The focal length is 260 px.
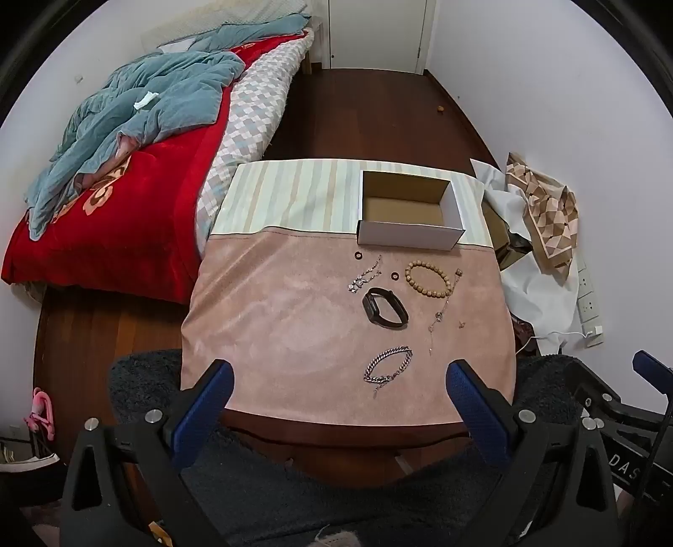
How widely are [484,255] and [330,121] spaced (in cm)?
131.4

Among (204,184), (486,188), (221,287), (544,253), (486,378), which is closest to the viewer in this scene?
(486,378)

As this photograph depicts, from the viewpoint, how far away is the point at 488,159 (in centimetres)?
116.9

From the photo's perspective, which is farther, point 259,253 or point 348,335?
point 259,253

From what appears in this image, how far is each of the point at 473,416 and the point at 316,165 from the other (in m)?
0.572

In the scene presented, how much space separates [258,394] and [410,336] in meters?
0.254

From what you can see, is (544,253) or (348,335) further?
(544,253)

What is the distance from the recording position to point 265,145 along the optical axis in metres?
0.636

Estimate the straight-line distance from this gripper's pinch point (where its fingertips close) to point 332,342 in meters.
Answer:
0.265

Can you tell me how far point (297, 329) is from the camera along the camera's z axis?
39.7cm

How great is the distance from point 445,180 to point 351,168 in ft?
0.679

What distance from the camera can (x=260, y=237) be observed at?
450 mm

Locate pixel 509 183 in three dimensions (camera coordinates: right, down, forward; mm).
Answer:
(697, -418, 825)

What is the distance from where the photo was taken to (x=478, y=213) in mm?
495

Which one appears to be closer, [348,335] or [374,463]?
[348,335]

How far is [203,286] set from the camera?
1.380 ft

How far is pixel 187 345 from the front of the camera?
14.93 inches

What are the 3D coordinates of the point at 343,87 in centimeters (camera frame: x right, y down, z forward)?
(4.2, -151.6, 154.7)

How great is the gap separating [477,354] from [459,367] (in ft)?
1.117

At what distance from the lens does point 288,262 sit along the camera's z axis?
1.453ft

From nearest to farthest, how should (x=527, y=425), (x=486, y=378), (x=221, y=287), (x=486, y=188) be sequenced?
1. (x=527, y=425)
2. (x=486, y=378)
3. (x=221, y=287)
4. (x=486, y=188)

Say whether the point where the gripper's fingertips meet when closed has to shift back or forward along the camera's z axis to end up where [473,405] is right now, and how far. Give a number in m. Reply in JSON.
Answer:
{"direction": "back", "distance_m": 0.047}

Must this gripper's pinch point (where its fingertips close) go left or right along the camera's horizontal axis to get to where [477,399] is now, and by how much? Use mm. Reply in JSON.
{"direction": "right", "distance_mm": 53}

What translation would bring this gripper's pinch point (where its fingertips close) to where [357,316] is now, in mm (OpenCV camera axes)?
(31, 14, 276)

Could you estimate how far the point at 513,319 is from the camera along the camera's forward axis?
0.739 meters

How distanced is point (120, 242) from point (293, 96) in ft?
5.369

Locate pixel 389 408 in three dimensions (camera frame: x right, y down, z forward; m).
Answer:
(0.076, 0.183, 0.349)
